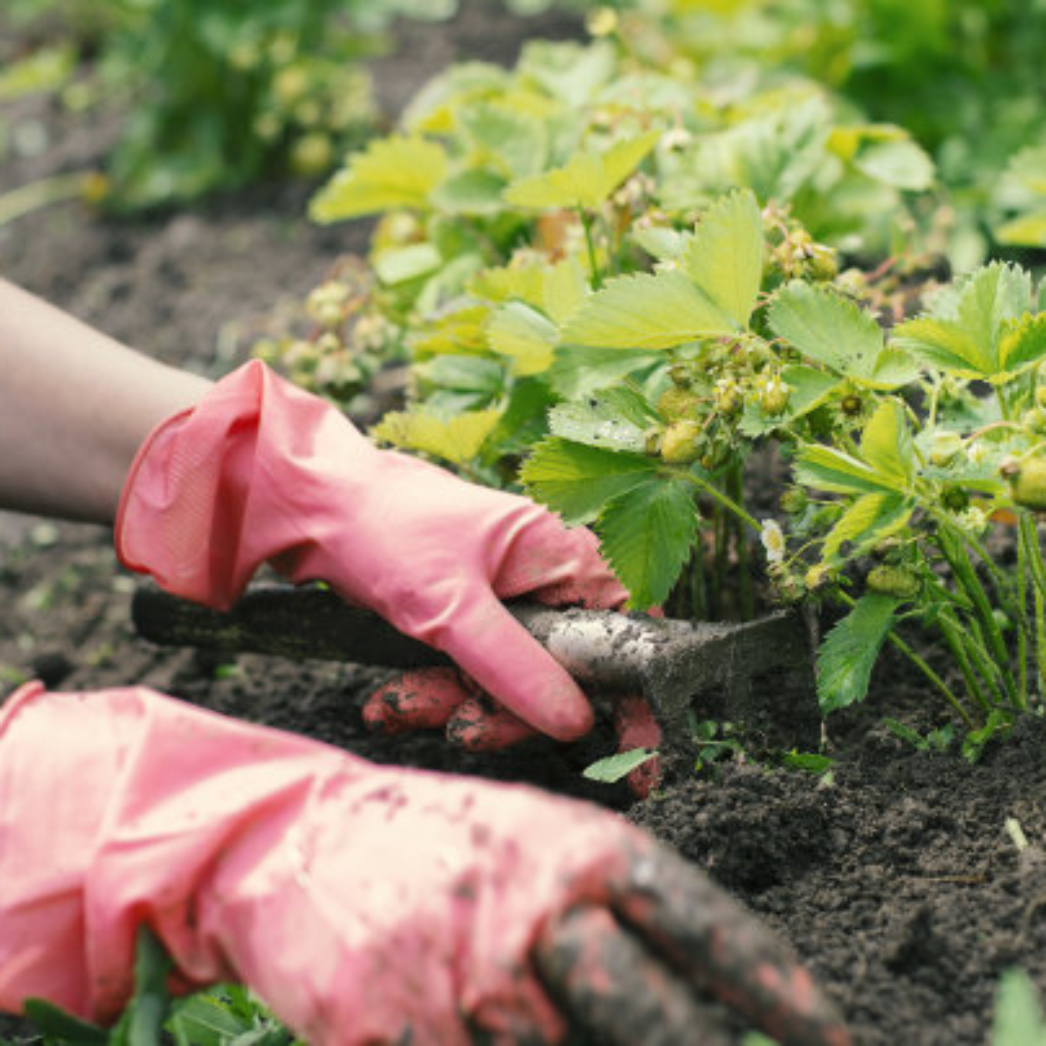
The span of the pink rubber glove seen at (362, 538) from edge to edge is 10.3 centimetres.
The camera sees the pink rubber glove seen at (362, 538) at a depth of 83.3 centimetres.
